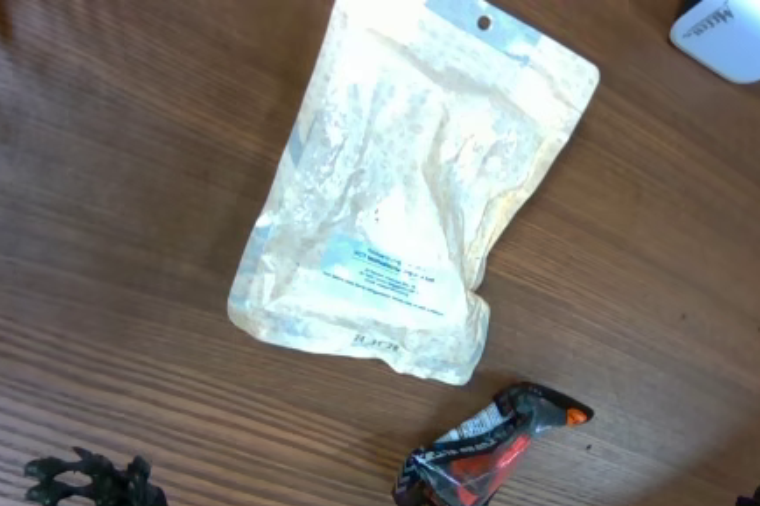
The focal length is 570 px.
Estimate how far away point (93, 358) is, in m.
0.29
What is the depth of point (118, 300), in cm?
29.1
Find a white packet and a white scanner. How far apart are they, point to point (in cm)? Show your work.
White packet: pixel (447, 95), depth ≈ 32.4 cm
White scanner: pixel (746, 35), depth ≈ 38.8 cm
Offset across the image ≈ 21.5 cm
Depth offset = 38.8 − 32.4 = 6.4 cm
Distance = √(offset across the image² + depth offset²) = √(21.5² + 6.4²) = 22.4 cm
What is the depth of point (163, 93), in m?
0.29
